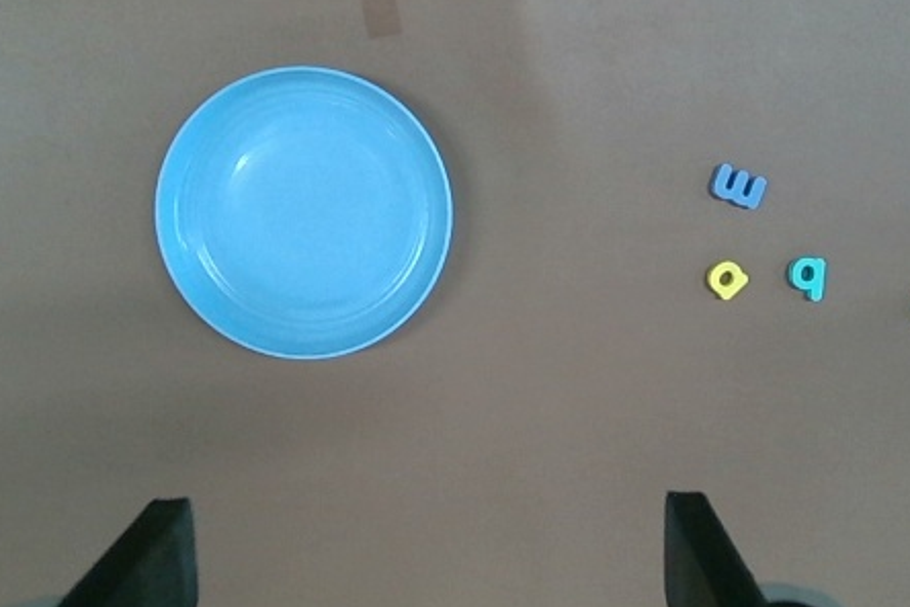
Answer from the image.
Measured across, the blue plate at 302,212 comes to 19.9 cm.
